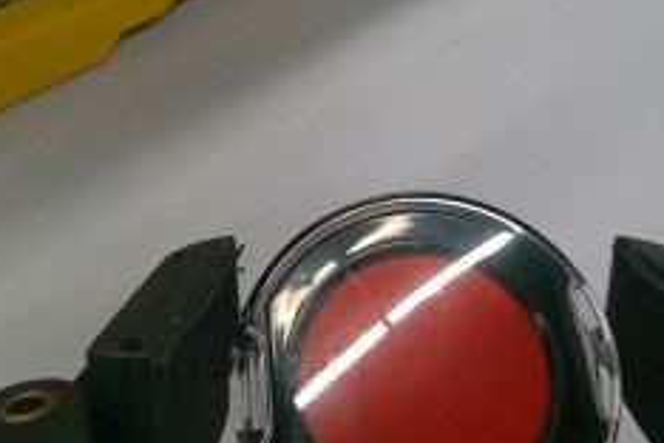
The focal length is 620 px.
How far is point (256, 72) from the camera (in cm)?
21.9
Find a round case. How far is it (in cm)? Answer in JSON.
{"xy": [424, 384], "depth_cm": 8.3}
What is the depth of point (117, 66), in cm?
21.6
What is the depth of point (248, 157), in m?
0.201
